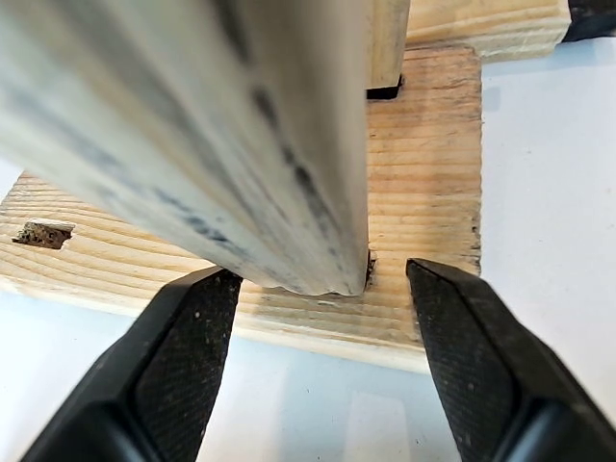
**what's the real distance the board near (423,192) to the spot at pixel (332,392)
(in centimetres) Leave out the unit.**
8.5

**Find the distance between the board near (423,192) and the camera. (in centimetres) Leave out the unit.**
11.2

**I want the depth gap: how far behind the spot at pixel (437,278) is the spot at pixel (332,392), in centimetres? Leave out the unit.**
3.3

